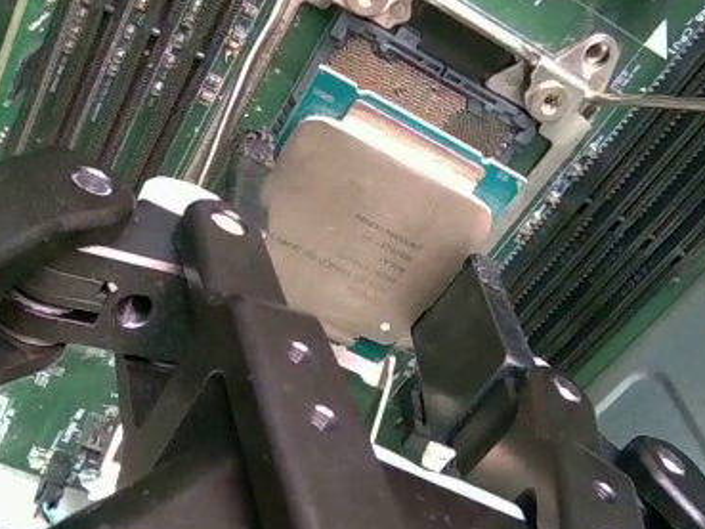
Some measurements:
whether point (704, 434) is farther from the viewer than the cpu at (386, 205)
yep
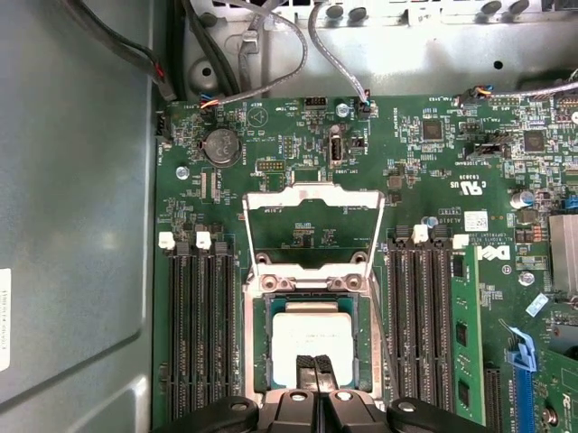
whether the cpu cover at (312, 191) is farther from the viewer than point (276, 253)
nope
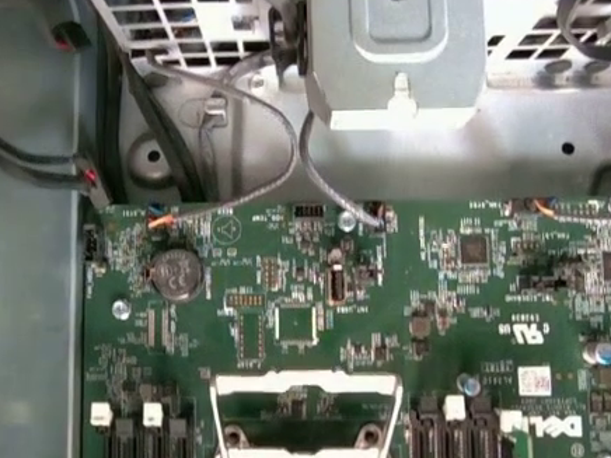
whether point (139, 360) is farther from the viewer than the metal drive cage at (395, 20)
yep
